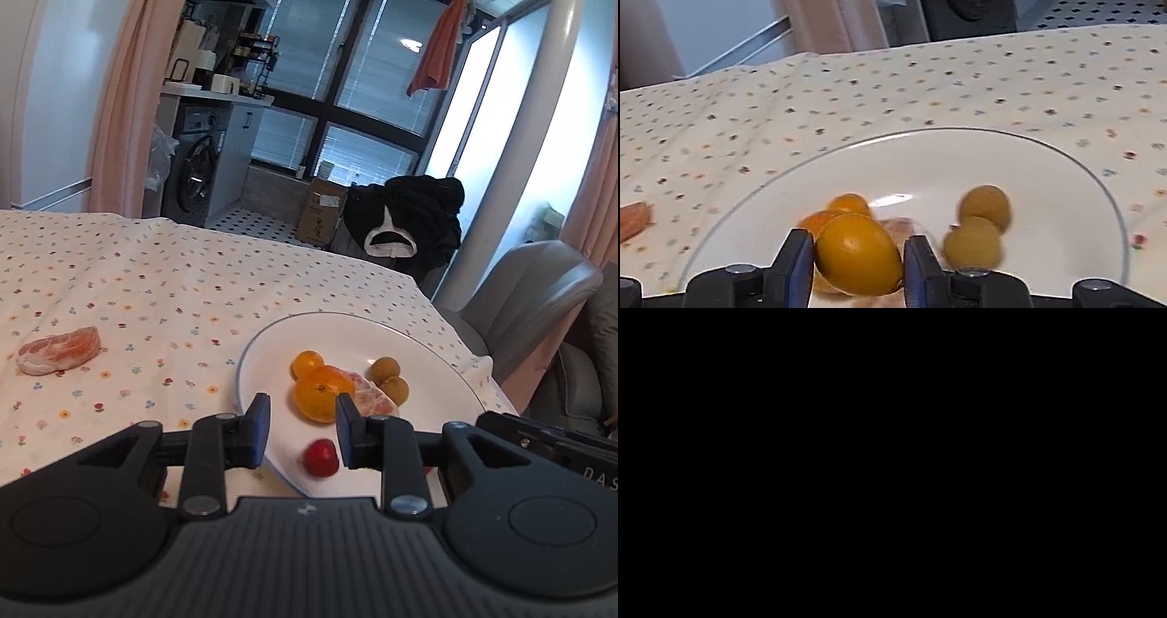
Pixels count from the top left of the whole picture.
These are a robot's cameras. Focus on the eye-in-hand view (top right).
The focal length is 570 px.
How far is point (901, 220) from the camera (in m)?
0.286
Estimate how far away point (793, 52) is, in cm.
137.6
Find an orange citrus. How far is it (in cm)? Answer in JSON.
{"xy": [858, 255], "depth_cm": 13.1}
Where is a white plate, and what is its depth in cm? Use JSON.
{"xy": [1059, 171], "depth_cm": 26.8}
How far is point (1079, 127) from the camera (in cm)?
35.2
